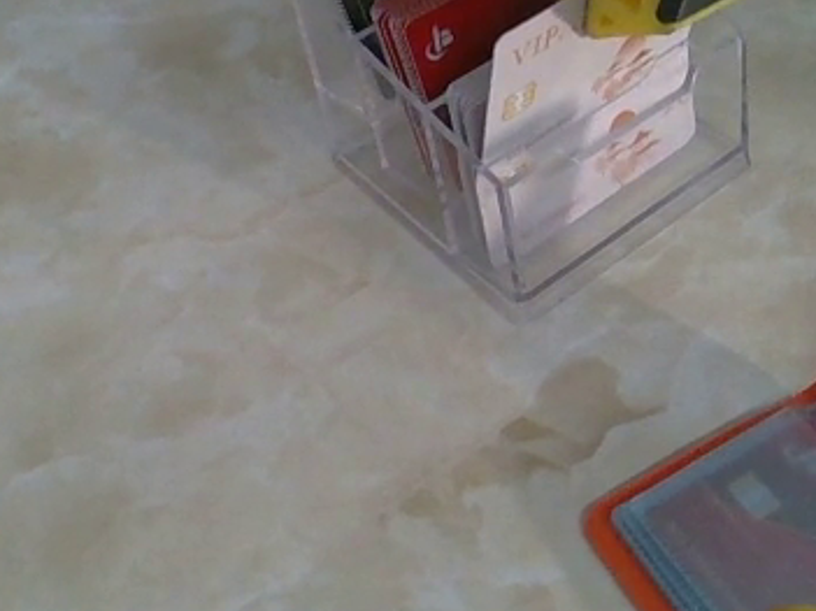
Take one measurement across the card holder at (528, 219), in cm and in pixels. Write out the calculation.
Actual size ≈ 13.2 cm
Edge pixels: (329, 127), (720, 186)
Size in pixels = √((720 - 329)² + (186 - 127)²) = 395 px
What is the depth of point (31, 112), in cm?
35.6
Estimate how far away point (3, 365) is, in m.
0.287
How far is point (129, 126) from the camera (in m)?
0.346
